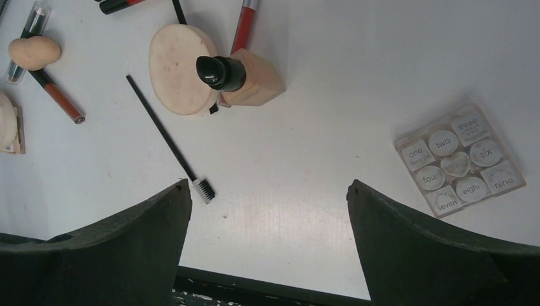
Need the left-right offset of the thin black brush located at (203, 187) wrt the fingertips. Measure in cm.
To be in line with the thin black brush located at (203, 187), the fingertips should slide 7.4 cm to the left.
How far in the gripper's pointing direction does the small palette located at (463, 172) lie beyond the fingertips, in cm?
In the gripper's forward direction, the gap from the tips to the small palette located at (463, 172) measures 3.9 cm.
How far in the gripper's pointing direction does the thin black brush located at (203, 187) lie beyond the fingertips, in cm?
The forward offset of the thin black brush located at (203, 187) from the gripper's fingertips along the approach axis is 8.0 cm.
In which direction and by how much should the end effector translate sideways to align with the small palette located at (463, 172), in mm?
The lateral offset of the small palette located at (463, 172) from the gripper fingertips is 149 mm to the right.
